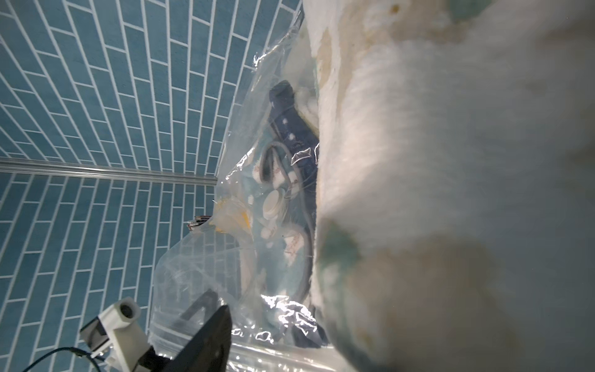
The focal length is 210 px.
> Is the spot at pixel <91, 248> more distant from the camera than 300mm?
yes
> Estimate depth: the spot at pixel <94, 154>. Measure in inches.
27.8in
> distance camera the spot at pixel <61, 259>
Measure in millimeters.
641mm
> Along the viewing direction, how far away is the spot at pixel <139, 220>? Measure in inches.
30.5in
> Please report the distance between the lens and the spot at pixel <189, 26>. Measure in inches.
17.5in
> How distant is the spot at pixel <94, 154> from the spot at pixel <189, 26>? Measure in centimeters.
57.1cm
